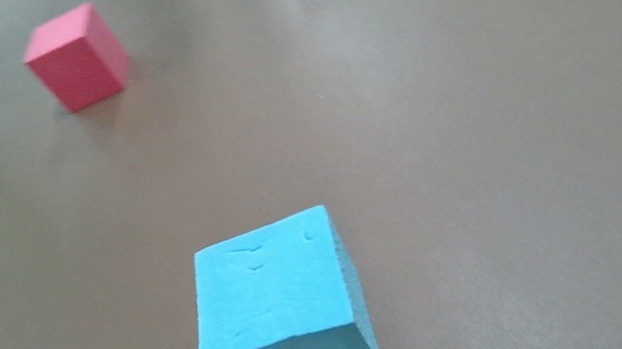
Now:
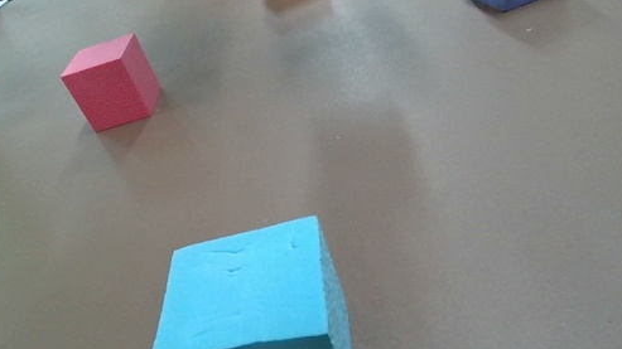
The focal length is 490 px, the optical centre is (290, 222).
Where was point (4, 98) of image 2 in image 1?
out of view
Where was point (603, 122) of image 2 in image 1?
[577, 56]
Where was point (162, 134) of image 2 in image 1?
[141, 108]
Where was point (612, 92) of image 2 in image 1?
[584, 20]
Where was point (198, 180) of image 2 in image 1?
[190, 157]
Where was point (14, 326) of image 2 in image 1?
[46, 327]
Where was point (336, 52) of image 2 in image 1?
out of view
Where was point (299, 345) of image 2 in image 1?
[330, 333]
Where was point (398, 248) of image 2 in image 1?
[396, 209]
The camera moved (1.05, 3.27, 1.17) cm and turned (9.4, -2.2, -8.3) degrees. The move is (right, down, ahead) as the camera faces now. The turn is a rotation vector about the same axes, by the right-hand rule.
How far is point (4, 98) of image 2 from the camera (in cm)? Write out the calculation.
Match in image 1: out of view, so can't triangulate
Estimated depth ≈ 63.5 cm
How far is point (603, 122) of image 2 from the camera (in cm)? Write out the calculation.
Match in image 1: (577, 56)
Lens distortion: small
Without the rotation = (577, 56) rotated by (-9.4, 2.2, 8.3) degrees = (608, 182)
Shift in y = 182 - 122 = 60 px
Pixels from centre = 182 - 222 = -40 px
Depth = (focal length * move down - pixels from centre * move ahead) / shift = (490 * 3.27 - (-40) * 1.17) / 60 = (1602.3 - (-46.8)) / 60 = 1649.1 / 60 = 27.5 cm
